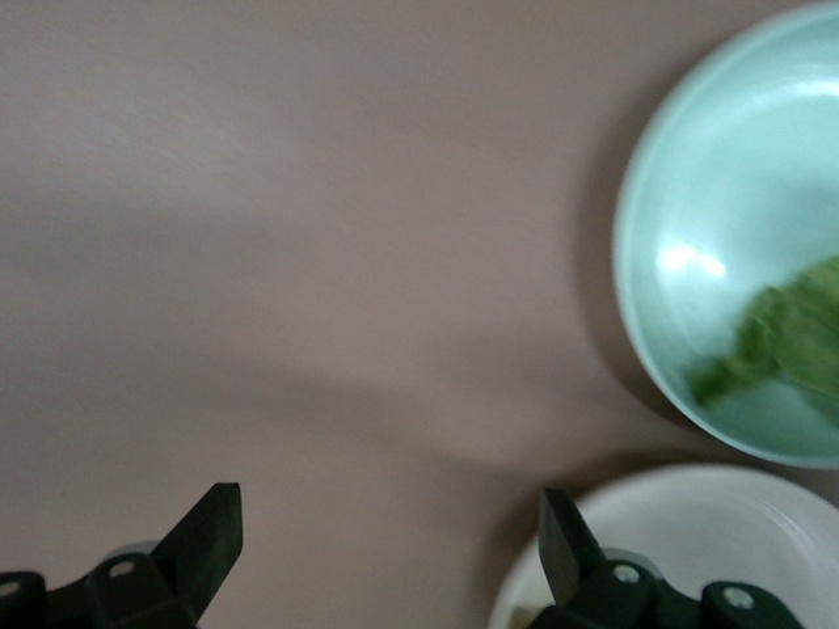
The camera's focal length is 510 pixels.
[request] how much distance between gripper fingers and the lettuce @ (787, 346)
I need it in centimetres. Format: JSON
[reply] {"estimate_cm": 20.8}
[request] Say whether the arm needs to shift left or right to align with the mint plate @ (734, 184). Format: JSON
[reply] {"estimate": "right"}
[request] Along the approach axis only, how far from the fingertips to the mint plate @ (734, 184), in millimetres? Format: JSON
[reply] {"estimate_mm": 85}
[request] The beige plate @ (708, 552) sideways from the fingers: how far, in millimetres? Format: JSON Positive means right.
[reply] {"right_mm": 154}
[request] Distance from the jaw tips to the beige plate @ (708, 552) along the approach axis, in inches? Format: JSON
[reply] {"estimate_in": 3.3}
